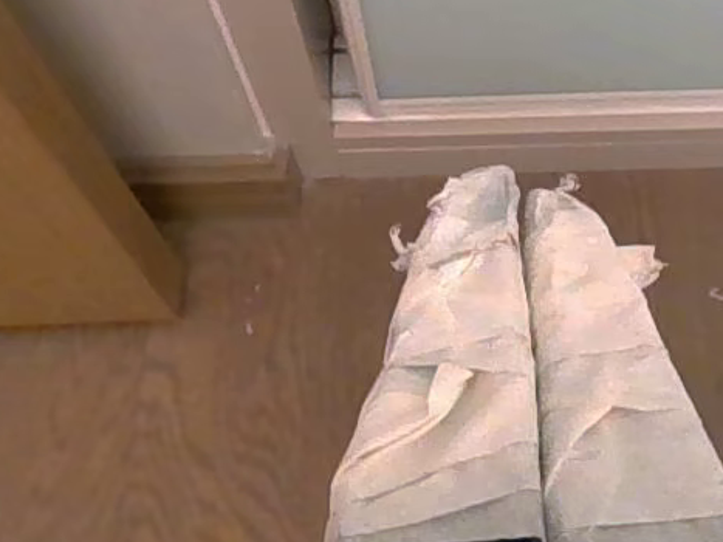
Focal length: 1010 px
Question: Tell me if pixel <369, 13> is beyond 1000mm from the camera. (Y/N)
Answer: N

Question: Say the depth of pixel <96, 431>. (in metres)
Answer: Approximately 0.738m

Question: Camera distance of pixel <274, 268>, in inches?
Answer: Approximately 30.5in

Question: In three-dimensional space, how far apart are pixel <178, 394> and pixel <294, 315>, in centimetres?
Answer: Approximately 10.2cm

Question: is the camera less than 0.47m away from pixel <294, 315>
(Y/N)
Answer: N

